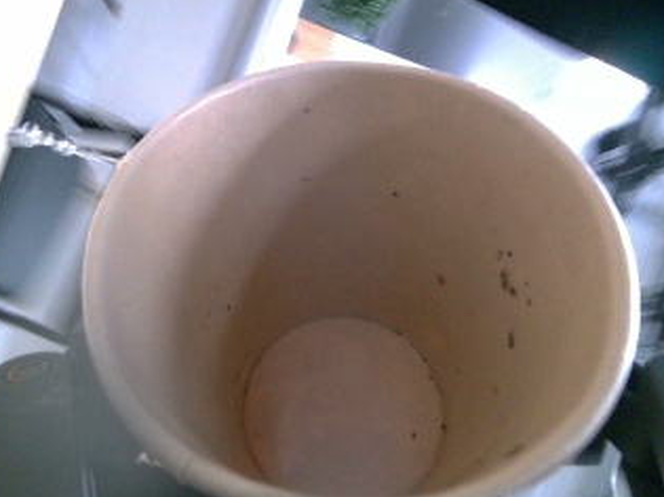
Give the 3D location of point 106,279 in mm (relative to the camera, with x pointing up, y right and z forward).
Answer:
(-5, -35, 67)

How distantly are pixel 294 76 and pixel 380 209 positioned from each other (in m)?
0.041

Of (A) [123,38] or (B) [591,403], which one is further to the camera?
(A) [123,38]

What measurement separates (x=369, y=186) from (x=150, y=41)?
62.80 inches

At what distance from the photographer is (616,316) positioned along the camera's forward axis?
66mm

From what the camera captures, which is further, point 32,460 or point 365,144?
point 365,144

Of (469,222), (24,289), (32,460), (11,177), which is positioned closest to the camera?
(32,460)

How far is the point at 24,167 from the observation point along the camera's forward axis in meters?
0.818

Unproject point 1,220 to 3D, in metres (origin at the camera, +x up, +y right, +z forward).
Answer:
(0.054, -0.628, 0.806)

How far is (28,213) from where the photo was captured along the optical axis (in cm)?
85.2

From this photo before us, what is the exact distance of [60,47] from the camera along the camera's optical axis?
1.499 metres

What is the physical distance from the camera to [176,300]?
0.090 metres

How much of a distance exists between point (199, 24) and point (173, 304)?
1615 millimetres

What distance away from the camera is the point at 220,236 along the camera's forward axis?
10.2 centimetres

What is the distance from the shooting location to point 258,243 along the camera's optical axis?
0.383ft

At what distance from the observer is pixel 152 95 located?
1.436m

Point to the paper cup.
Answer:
[346,257]

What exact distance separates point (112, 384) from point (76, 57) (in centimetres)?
185.8
